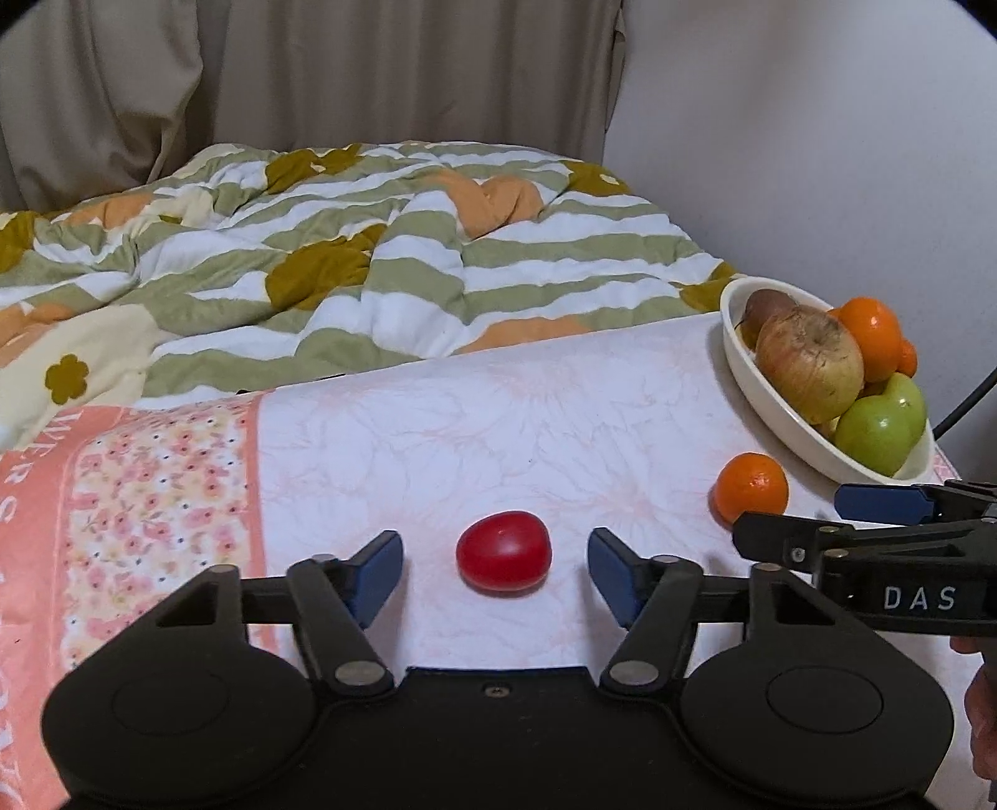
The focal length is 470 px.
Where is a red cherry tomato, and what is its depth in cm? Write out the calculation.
Pixel: (503, 552)
Edges: (456, 562), (549, 543)
Size in the image = √((549 − 456)² + (562 − 543)²) = 95 px
Actual size ≈ 3.4 cm
Depth = focal length × actual size / size in the image = 470 × 3.4 / 95 = 16.8 cm
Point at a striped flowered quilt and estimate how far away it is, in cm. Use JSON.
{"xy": [250, 268], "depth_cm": 55.3}
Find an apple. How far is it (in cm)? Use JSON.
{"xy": [873, 428], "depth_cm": 20.1}
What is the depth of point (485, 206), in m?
0.72
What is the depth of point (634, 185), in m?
1.10
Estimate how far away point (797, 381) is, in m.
0.21
